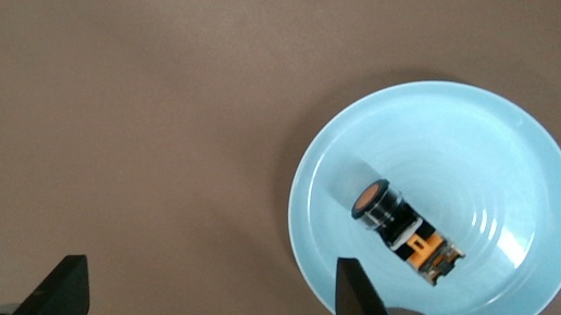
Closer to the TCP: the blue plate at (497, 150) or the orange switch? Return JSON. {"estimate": "orange switch"}
